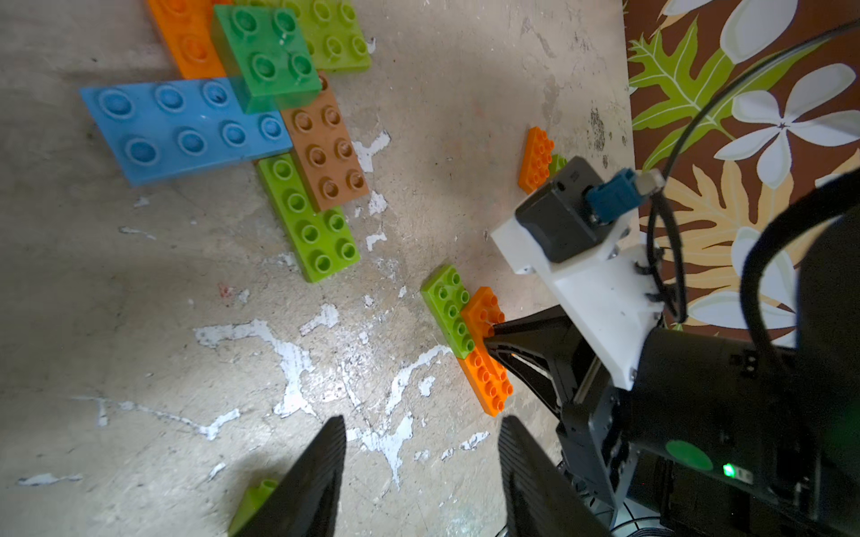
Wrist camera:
- Is the square lime brick at (x=327, y=252) leftward or rightward of the gripper?
= left
- Forward gap along the tool axis between gripper tips and the square lime brick at (x=327, y=252)? I need it in inches. Number only.
= 3.5
